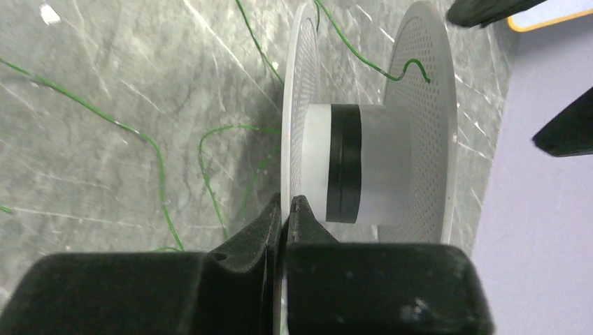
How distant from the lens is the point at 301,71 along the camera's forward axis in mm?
144

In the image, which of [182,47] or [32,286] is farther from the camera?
[182,47]

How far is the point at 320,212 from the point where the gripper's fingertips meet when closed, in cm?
4.4

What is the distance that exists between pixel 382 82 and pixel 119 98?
282 millimetres

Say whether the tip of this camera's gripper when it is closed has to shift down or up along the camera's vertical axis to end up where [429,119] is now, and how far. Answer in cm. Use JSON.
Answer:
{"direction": "up", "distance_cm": 4.0}

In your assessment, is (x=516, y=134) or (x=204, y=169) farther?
(x=516, y=134)

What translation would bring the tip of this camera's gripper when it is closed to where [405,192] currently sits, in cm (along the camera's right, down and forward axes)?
(6.4, -0.4, 2.2)

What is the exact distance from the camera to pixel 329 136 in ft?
0.583

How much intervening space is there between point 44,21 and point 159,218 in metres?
0.143

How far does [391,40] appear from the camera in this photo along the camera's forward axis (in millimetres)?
373

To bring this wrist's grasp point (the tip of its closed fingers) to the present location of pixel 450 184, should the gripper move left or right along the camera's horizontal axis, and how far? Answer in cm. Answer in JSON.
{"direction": "right", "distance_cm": 6.3}

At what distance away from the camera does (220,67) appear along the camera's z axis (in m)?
0.248

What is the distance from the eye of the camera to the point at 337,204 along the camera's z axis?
0.601 ft

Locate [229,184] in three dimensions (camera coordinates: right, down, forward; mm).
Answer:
(-62, 16, 259)

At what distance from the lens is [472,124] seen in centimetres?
51.2

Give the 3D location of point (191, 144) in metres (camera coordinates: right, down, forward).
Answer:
(-0.087, -0.017, 0.238)

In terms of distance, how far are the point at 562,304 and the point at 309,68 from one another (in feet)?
1.738

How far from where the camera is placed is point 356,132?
0.583ft

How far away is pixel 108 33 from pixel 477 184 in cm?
57.0

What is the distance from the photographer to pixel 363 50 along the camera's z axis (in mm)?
346

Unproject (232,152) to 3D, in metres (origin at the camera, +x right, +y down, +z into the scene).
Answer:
(-0.059, -0.012, 0.259)

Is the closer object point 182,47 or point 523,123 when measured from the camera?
point 182,47

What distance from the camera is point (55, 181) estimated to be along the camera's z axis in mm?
189

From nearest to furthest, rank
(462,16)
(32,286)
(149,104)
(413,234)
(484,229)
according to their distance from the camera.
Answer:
(32,286)
(462,16)
(413,234)
(149,104)
(484,229)

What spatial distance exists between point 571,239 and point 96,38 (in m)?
0.633

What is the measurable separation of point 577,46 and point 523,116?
0.145m

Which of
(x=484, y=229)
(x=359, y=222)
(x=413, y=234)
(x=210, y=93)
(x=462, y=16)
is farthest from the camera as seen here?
(x=484, y=229)
